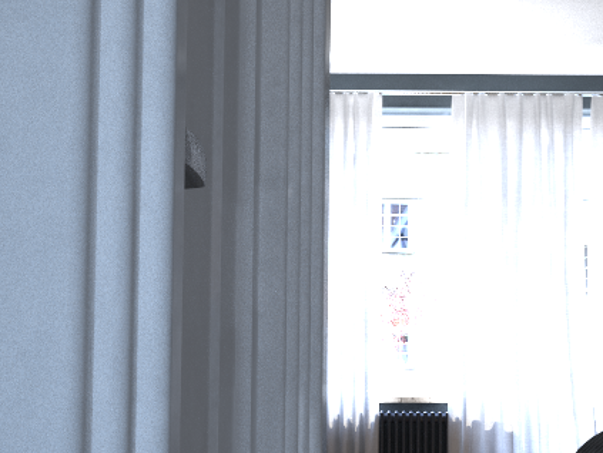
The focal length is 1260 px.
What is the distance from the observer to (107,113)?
19.6 inches

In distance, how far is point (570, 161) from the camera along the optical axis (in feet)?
26.1

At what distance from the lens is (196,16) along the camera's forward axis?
3.82ft

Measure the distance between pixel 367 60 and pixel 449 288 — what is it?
5.15 ft

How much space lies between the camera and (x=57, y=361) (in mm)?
472

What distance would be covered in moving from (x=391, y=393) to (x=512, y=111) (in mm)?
1967

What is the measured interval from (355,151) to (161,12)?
24.8 feet

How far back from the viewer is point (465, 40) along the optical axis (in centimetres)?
767

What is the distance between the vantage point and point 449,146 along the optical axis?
8.45 m

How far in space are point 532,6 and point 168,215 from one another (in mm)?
6671

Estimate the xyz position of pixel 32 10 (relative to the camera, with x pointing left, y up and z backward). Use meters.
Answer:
(0.10, 0.08, -0.49)

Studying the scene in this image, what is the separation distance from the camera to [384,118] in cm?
848

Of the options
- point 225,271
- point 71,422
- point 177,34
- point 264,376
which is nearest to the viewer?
point 71,422

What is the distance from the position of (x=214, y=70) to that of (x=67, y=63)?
794mm

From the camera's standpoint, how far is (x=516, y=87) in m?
8.24

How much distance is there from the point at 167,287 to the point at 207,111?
74 cm

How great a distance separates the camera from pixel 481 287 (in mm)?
7926

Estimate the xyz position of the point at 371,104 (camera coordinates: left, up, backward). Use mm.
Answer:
(-448, 772, -8076)

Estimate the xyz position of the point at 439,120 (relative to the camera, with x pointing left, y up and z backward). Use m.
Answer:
(-0.93, 0.71, -8.45)

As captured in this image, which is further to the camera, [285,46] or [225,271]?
[285,46]

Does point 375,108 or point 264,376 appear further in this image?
point 375,108

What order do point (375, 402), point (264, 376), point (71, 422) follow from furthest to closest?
point (375, 402), point (264, 376), point (71, 422)
